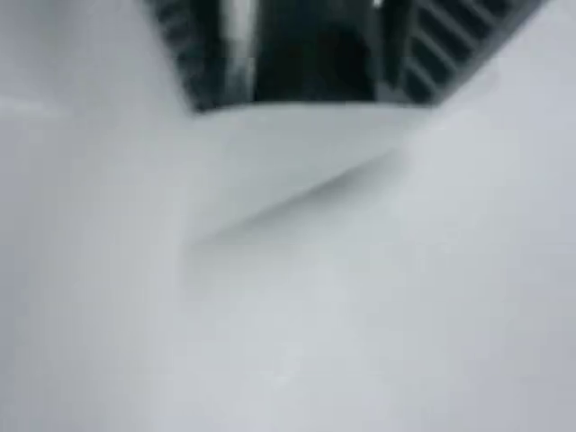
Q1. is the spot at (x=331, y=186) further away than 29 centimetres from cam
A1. No

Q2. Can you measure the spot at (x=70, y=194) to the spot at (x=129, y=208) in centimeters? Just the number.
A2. 1.9

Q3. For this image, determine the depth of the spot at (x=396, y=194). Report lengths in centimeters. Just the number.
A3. 11.7

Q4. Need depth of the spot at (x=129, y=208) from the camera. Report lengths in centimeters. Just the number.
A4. 13.0

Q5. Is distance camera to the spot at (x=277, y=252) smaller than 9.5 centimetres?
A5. No

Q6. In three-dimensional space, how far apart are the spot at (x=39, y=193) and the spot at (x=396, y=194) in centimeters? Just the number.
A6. 11.2

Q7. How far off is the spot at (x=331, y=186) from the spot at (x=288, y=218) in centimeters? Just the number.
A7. 1.7

